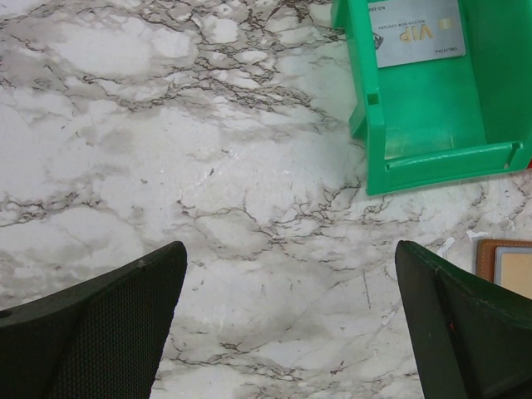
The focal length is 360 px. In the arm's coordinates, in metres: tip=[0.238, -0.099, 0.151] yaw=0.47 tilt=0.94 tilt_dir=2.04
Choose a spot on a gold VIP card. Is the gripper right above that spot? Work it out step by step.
Gold VIP card: pixel (418, 35)
Spot straight below the gripper: (296, 237)
Offset right in the picture ≈ 0.099 m
Offset up in the picture ≈ 0.163 m
Picture right, in the arm's axes = (cos(yaw), sin(yaw)) = (cos(0.47), sin(0.47)) = (0.892, 0.453)
Picture up, in the arm's axes = (-sin(yaw), cos(yaw)) = (-0.453, 0.892)
Move = offset right × picture right + offset up × picture up = 0.099 × (0.892, 0.453) + 0.163 × (-0.453, 0.892) = (0.014, 0.190) m
Target = tip + move = (0.238, -0.099) + (0.014, 0.190) = (0.252, 0.091) m
Distance to move = √(0.014² + 0.190²) = 0.191 m
Lined up (within 0.02 m)? 0.191 ≥ 0.02, so no
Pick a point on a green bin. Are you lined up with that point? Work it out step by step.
Green bin: pixel (450, 118)
Spot straight below the gripper: (296, 237)
Offset right in the picture ≈ 0.125 m
Offset up in the picture ≈ 0.097 m
Picture right, in the arm's axes = (cos(yaw), sin(yaw)) = (cos(0.47), sin(0.47)) = (0.892, 0.453)
Picture up, in the arm's axes = (-sin(yaw), cos(yaw)) = (-0.453, 0.892)
Move = offset right × picture right + offset up × picture up = 0.125 × (0.892, 0.453) + 0.097 × (-0.453, 0.892) = (0.068, 0.143) m
Target = tip + move = (0.238, -0.099) + (0.068, 0.143) = (0.306, 0.044) m
Distance to move = √(0.068² + 0.143²) = 0.158 m
Lined up (within 0.02 m)? 0.158 ≥ 0.02, so no
